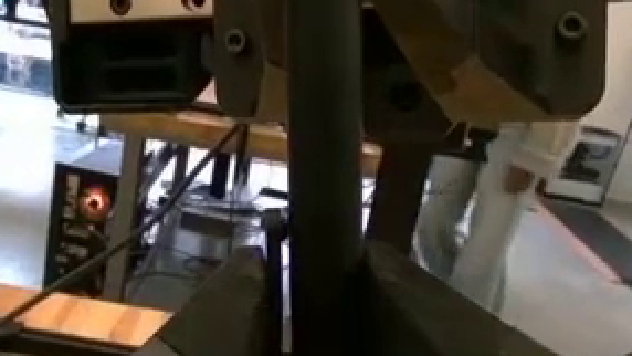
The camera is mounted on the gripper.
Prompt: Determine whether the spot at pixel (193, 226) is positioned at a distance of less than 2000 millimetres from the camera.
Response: No

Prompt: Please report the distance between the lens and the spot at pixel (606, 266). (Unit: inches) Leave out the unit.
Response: 140.4

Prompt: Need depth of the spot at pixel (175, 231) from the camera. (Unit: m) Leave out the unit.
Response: 2.722

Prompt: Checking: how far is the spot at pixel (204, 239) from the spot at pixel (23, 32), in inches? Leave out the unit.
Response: 74.5

